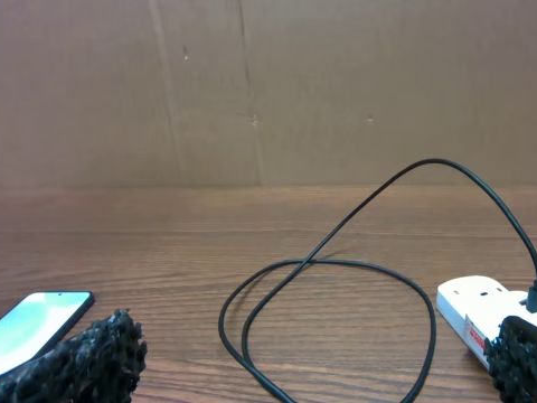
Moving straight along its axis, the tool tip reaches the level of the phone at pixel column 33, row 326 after 19.0 centimetres.
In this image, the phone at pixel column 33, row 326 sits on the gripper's left.
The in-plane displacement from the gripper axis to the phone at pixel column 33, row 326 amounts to 27.9 centimetres to the left and 18.2 centimetres down.
